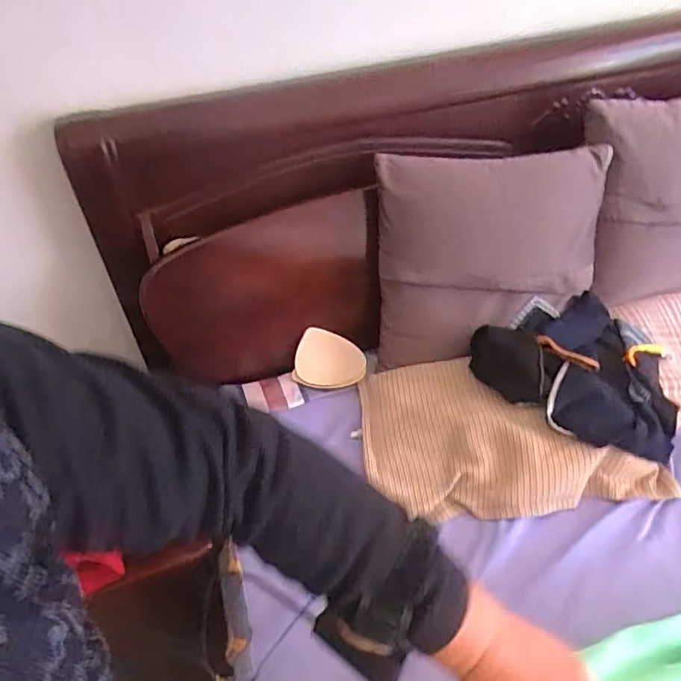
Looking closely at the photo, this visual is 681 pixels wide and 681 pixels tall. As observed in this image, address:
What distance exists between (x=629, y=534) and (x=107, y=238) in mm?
973

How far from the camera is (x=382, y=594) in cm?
37.7

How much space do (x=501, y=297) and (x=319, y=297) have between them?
55.4 centimetres

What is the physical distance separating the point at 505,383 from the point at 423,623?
2.261 ft

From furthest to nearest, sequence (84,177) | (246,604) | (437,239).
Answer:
(437,239), (84,177), (246,604)

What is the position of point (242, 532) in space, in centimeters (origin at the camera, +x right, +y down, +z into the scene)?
(-6.3, 12.4, 36.7)

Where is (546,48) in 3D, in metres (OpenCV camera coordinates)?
(0.401, -0.566, 1.104)

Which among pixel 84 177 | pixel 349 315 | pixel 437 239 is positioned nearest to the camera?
pixel 84 177

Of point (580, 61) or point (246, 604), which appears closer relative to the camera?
point (246, 604)

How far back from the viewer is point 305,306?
149.5 centimetres

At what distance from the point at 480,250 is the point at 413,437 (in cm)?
42.8

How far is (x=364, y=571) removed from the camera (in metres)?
0.37

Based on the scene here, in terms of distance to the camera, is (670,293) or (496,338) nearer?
(496,338)

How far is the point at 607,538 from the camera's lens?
32.31 inches

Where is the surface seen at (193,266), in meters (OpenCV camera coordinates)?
(-0.396, -0.199, 1.536)

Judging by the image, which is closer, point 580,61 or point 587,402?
point 587,402

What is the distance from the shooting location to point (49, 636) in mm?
238

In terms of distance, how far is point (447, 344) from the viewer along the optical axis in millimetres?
1084

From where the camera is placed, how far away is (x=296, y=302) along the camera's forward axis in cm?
150.3

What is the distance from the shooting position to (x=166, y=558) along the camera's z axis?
2.849 feet

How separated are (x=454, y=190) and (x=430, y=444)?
46.2cm

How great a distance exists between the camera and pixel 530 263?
1150mm

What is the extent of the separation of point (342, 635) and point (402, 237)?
2.753 ft
